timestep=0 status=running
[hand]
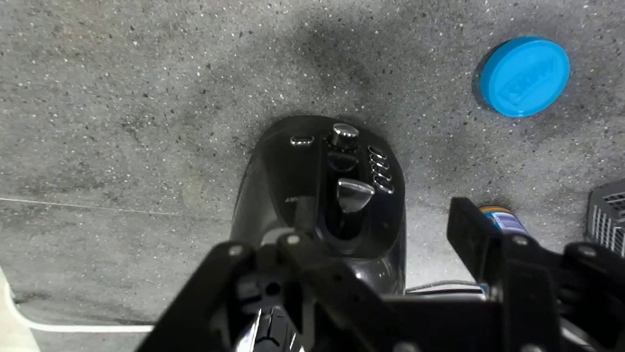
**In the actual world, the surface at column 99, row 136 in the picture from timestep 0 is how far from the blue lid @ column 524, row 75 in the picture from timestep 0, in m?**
about 0.421m

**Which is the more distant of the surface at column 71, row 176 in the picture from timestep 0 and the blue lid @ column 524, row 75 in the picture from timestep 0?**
the surface at column 71, row 176 in the picture from timestep 0

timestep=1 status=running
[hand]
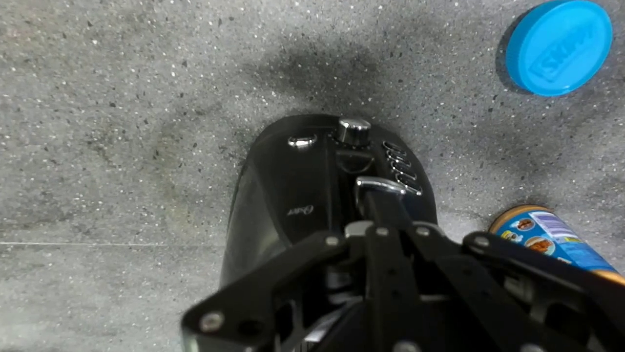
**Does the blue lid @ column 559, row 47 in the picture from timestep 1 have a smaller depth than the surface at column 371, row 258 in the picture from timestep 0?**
no

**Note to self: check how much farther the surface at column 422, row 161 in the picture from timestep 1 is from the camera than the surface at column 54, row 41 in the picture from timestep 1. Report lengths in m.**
about 0.070m

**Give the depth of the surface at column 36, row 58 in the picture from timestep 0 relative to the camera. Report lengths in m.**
about 0.331m

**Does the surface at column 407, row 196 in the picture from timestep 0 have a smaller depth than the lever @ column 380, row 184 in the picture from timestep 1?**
no

